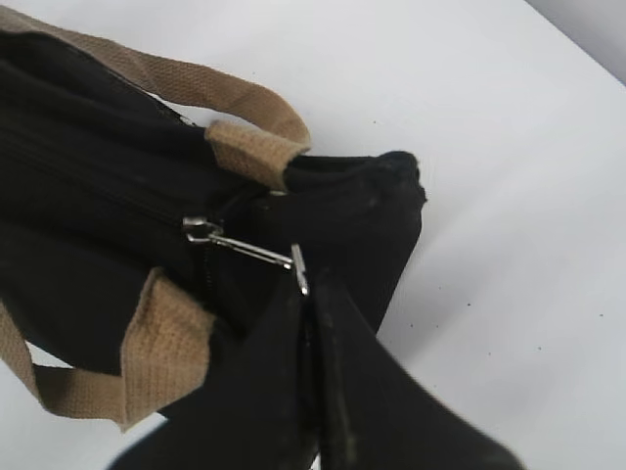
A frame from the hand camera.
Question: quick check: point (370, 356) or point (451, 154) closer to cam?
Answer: Point (370, 356), I think.

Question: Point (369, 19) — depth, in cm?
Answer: About 34.1 cm.

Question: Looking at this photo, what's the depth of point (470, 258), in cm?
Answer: 29.3 cm.

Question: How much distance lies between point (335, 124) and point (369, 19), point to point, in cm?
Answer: About 8.3 cm apart.

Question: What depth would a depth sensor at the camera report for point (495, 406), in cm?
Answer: Estimated at 27.2 cm.

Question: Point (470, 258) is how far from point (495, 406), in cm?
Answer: Estimated: 8.5 cm.

